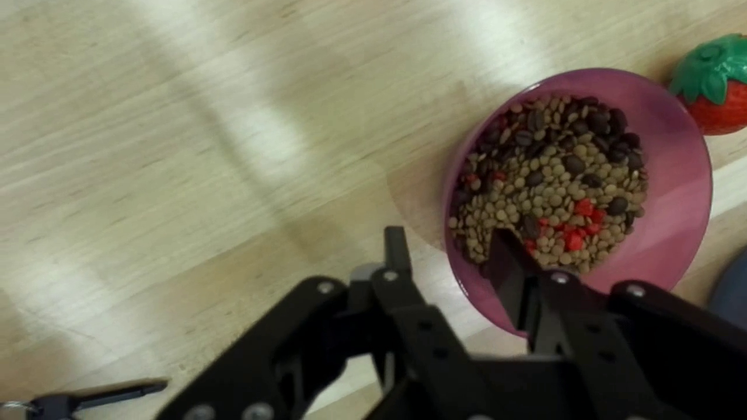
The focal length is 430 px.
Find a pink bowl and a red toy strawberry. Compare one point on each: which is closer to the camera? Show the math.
Pink bowl: pixel (652, 258), depth ≈ 21.0 cm
Red toy strawberry: pixel (709, 82), depth ≈ 18.8 cm
Compare the depths: 18.8 < 21.0
Closer: red toy strawberry
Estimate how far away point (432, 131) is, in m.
0.214
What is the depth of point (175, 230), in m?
0.211
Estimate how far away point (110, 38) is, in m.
0.189
